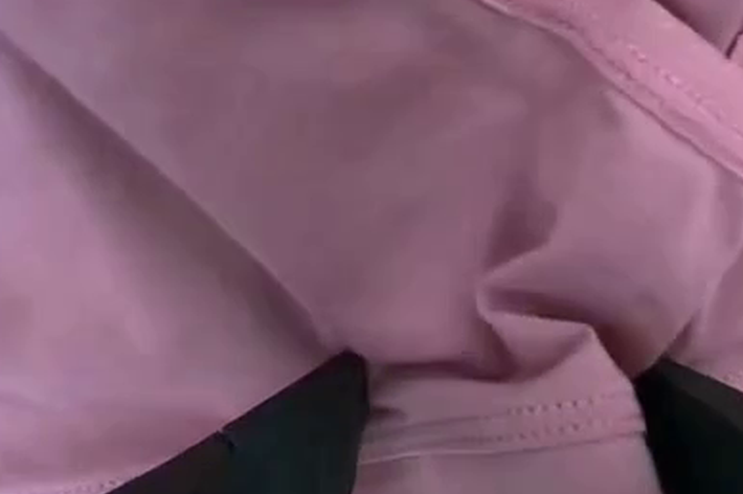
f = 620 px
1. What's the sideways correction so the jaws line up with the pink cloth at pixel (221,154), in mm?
left 43 millimeters
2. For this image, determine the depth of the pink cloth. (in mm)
around 94 millimeters
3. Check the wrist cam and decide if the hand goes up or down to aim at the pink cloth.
up
